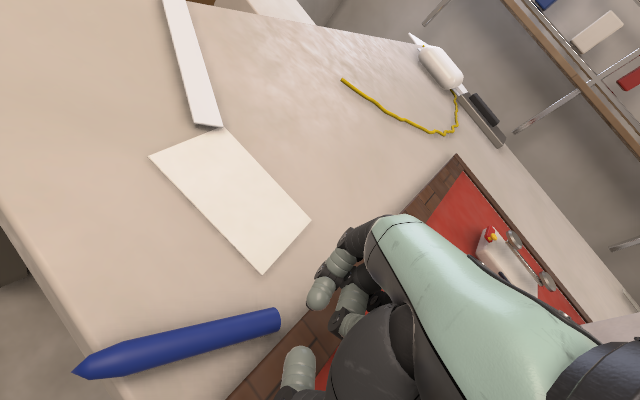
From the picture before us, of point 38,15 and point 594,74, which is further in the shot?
point 594,74

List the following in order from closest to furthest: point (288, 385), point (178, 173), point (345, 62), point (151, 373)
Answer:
point (288, 385), point (151, 373), point (178, 173), point (345, 62)

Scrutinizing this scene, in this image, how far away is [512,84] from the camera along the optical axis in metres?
2.01

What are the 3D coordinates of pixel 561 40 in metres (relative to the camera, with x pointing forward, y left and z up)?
(1.628, -1.296, 0.856)

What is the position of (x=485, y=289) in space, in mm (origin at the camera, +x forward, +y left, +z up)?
(81, -44, -24)

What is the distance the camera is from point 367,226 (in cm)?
15.2

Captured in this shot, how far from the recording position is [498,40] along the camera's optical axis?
6.463 ft

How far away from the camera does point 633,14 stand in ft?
5.32

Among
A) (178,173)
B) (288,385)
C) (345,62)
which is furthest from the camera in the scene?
(345,62)

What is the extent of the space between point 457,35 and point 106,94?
2.34m

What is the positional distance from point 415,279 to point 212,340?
0.719ft

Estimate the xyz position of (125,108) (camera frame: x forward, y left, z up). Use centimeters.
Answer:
(34.4, 22.0, 10.4)

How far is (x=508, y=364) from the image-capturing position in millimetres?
63

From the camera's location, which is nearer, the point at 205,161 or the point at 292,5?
the point at 205,161

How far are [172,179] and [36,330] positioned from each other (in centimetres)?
76.3

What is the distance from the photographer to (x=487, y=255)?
2.077 feet

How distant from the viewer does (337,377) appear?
9.9 centimetres

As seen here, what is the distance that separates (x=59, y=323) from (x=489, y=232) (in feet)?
3.50

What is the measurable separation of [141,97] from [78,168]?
0.13 meters

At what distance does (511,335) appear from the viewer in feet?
0.22

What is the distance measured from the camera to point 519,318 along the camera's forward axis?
0.07 meters

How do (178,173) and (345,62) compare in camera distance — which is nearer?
(178,173)
